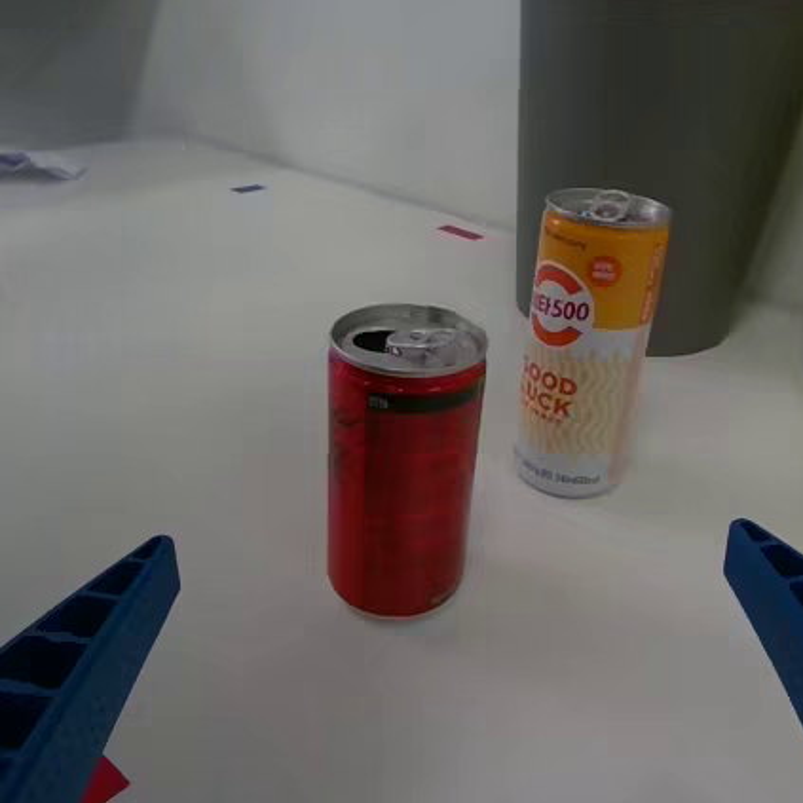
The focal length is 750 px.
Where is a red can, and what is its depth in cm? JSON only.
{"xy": [403, 460], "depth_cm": 23.6}
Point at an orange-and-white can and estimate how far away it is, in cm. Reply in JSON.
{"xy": [591, 340], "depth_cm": 30.8}
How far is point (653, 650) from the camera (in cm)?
27.0
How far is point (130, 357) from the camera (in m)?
0.44
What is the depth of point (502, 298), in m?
0.57
